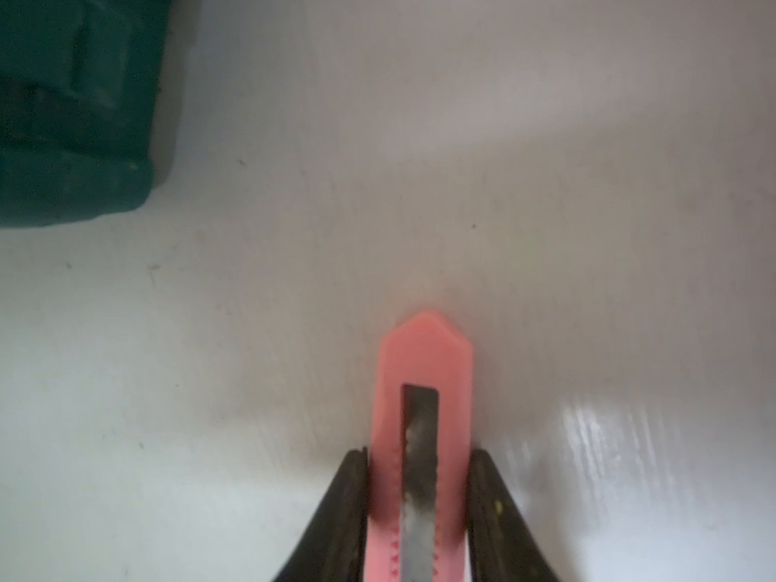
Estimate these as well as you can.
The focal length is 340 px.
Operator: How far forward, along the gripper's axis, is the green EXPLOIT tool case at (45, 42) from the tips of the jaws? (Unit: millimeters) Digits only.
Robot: 5
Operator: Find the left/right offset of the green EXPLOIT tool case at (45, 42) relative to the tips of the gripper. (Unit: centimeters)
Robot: left 6.3
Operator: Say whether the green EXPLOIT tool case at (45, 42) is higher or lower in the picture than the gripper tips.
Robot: higher
